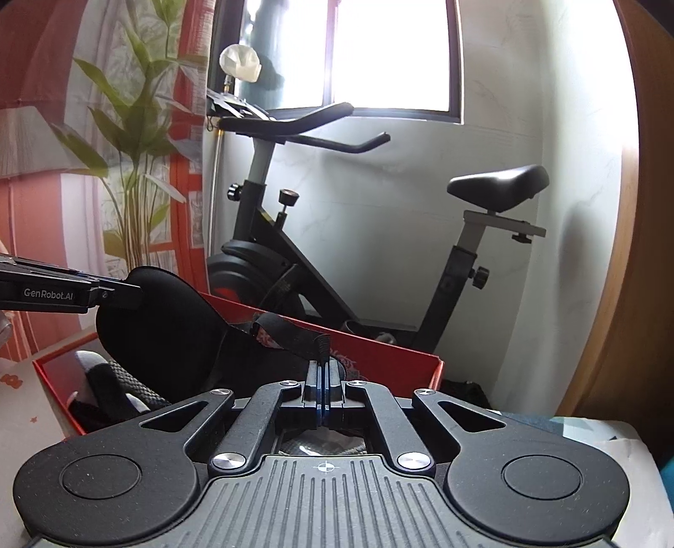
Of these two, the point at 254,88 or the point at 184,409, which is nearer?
the point at 184,409

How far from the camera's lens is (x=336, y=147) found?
91.9 cm

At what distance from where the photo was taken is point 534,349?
0.675 metres

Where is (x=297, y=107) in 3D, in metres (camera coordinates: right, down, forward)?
(-0.107, -0.768, 1.135)

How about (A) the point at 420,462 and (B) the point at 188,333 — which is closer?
(A) the point at 420,462

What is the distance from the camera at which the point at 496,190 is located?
55.2 cm

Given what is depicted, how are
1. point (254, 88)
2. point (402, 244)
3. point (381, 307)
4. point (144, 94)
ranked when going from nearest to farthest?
point (144, 94) < point (402, 244) < point (381, 307) < point (254, 88)

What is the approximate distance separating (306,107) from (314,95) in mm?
69

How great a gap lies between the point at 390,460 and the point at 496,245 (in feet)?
3.277

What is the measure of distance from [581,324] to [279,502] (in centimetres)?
60.7

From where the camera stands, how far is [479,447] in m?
0.062

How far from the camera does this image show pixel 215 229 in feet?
3.954

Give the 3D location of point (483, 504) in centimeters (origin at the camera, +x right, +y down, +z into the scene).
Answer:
(3.0, 4.0, 4.4)

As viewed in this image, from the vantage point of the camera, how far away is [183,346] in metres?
0.225

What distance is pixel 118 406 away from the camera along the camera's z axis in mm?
185

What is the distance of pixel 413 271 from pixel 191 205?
706mm

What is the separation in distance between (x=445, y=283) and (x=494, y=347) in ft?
1.548

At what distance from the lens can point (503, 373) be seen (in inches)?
37.02

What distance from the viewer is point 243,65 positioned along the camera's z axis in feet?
3.287

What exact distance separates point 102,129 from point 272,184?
734mm

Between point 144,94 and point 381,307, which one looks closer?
point 144,94

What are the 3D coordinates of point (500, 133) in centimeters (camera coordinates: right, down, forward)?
(54.8, -49.4, 76.6)

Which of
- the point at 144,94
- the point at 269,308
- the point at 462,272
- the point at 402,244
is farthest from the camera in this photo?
the point at 402,244
